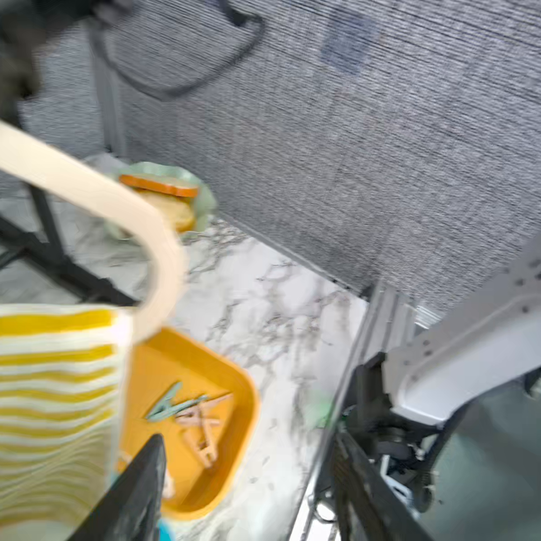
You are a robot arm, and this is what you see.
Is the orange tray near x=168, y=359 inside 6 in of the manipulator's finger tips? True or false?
false
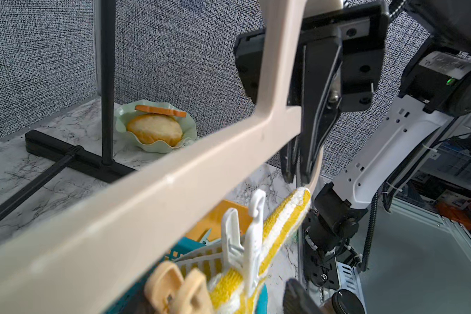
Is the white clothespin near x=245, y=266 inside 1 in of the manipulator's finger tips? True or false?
true
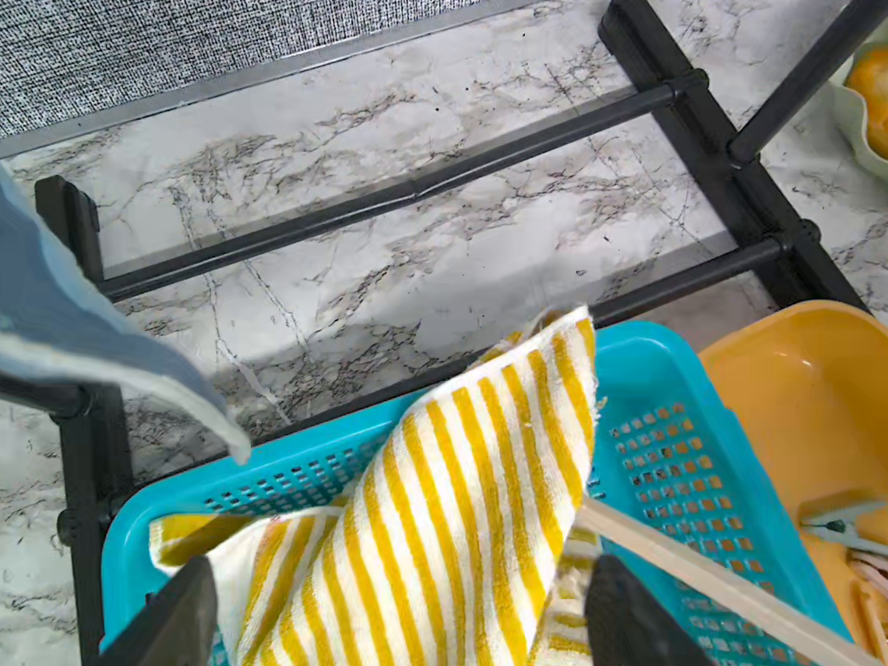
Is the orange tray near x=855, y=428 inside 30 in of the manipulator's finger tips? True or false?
true
